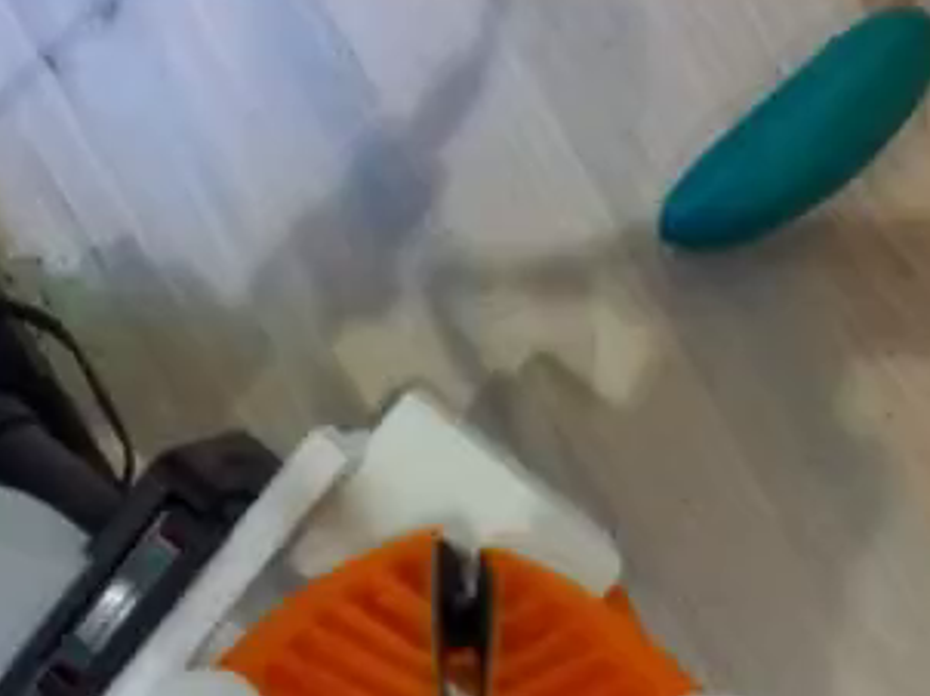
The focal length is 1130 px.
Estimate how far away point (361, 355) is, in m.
0.377
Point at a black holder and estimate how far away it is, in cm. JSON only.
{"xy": [140, 583], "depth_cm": 19.3}
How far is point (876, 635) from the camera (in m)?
0.366
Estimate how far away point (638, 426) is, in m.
0.365
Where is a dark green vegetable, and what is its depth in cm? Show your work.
Position in the image: (811, 127)
Edge pixels: (769, 94), (846, 182)
Size in the image = √((846 − 769)² + (182 − 94)²) = 117 px
Actual size ≈ 3.3 cm
Depth = focal length × actual size ÷ size in the image = 1130 × 3.3 ÷ 117 = 31.9 cm
